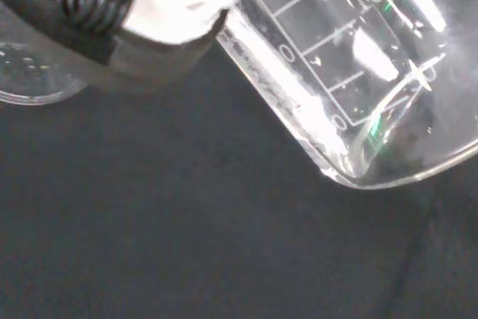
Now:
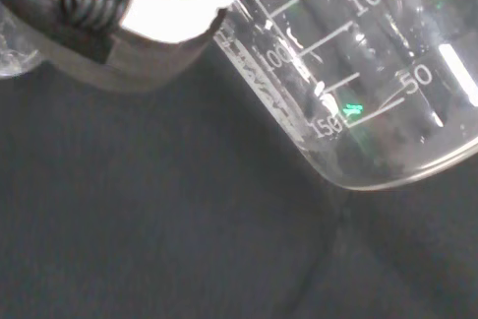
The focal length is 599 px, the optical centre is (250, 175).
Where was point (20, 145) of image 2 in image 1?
[72, 164]
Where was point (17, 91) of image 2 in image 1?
[65, 112]
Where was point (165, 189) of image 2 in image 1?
[227, 195]
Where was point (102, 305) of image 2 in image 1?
out of view
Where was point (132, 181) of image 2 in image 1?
[190, 190]
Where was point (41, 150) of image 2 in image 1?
[94, 167]
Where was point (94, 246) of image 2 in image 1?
[158, 260]
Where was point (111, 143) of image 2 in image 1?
[165, 153]
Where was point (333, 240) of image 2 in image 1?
[425, 236]
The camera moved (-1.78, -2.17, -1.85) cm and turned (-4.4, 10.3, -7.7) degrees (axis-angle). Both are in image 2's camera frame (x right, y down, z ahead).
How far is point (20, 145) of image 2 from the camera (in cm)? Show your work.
Same point in image 1: (72, 164)
Lens distortion: small
Corrected for the turn = (72, 164) rotated by (4.4, -10.3, 7.7) degrees = (-48, 82)
Shift in x = -48 - 20 = -68 px
Pixels from centre = -48 - 250 = -298 px
Depth = (focal length × move right - pixels from centre × move ahead) / shift = (599 × (-1.78) - (-298) × (-1.85)) / (-68) = (-1066.22 - 551.3) / (-68) = -1617.52 / (-68) = 23.8 cm
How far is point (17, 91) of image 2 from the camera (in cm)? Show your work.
Same point in image 1: (65, 112)
Lens distortion: small
Corrected for the turn = (65, 112) rotated by (4.4, -10.3, 7.7) degrees = (-50, 24)
Shift in x = -50 - 17 = -67 px
Pixels from centre = -50 - 250 = -300 px
Depth = (focal length × move right - pixels from centre × move ahead) / shift = (599 × (-1.78) - (-300) × (-1.85)) / (-67) = (-1066.22 - 555) / (-67) = -1621.22 / (-67) = 24.2 cm
